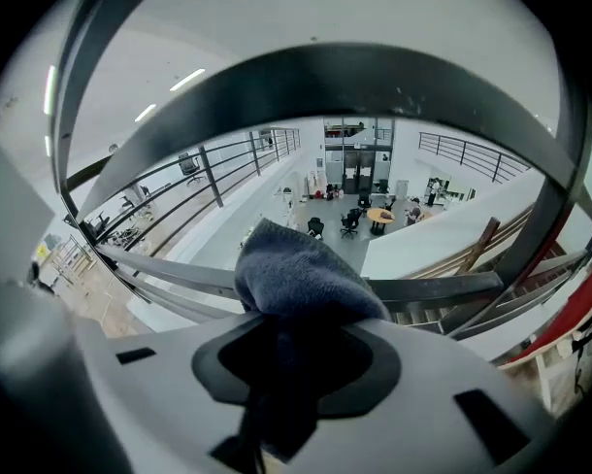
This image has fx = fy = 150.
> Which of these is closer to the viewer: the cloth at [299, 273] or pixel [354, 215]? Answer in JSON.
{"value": "cloth at [299, 273]"}
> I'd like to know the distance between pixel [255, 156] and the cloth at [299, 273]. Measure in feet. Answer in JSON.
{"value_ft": 9.9}
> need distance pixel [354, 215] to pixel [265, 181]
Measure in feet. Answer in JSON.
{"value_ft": 11.0}
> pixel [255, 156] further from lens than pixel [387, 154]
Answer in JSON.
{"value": false}
